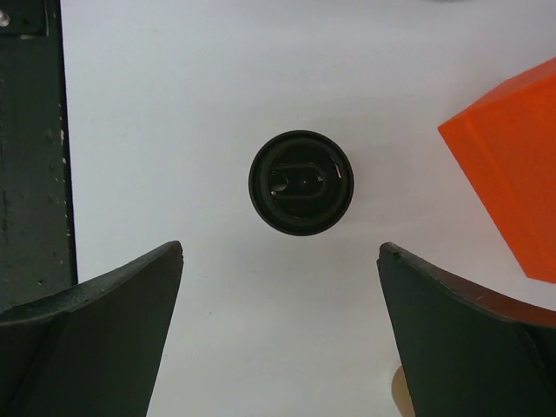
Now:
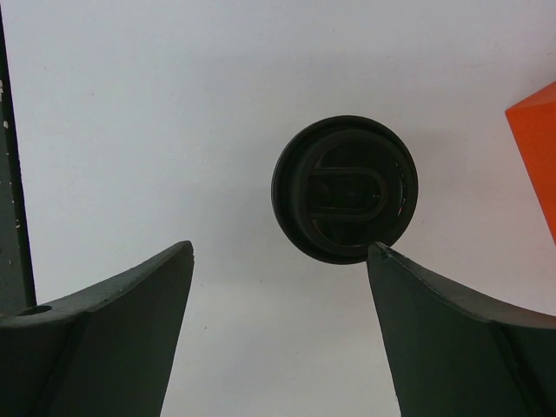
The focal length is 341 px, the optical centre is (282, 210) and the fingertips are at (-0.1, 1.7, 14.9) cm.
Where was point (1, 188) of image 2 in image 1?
[58, 206]
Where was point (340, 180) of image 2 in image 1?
[293, 172]
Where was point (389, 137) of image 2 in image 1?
[325, 141]
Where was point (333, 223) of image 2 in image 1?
[292, 203]
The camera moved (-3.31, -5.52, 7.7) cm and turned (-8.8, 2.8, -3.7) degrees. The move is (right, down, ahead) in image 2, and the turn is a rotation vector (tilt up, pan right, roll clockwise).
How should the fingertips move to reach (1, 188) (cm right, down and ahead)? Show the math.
Match in image 1: (58, 206)
Lens distortion: small
Corrected for the turn = (58, 206) rotated by (8.8, -2.8, 3.7) degrees = (32, 136)
Parallax in y = 136 - 188 = -52 px
Pixels from centre = 136 - 210 = -74 px
Depth = (focal length * move down - pixels from centre * move ahead) / parallax = (341 * (-5.52) - (-74) * 7.7) / (-52) = (-1882.32 - (-569.8)) / (-52) = -1312.52 / (-52) = 25.2 cm
Right of the camera ~ -21.1 cm
Down from the camera ~ -1.7 cm
Offset = (right, down, depth) - fingertips = (-21.1, -1.7, 25.2) - (-0.1, 1.7, 14.9) = (-21.0, -3.4, 10.3) cm
Between the fingers? no
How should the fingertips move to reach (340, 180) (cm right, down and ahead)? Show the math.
Match in image 1: (293, 172)
Lens distortion: small
Corrected for the turn = (293, 172) rotated by (8.8, -2.8, 3.7) degrees = (281, 118)
Parallax in y = 118 - 180 = -62 px
Pixels from centre = 118 - 210 = -92 px
Depth = (focal length * move down - pixels from centre * move ahead) / parallax = (341 * (-5.52) - (-92) * 7.7) / (-62) = (-1882.32 - (-708.4)) / (-62) = -1173.92 / (-62) = 18.9 cm
Right of the camera = (x - centre x) * depth / focal length = (340 - 282) * 18.9 / 341 = 3.2 cm
Down from the camera = (y - centre y) * depth / focal length = (180 - 210) * 18.9 / 341 = -1.7 cm
Offset = (right, down, depth) - fingertips = (3.2, -1.7, 18.9) - (-0.1, 1.7, 14.9) = (3.3, -3.4, 4.0) cm
Between the fingers? no
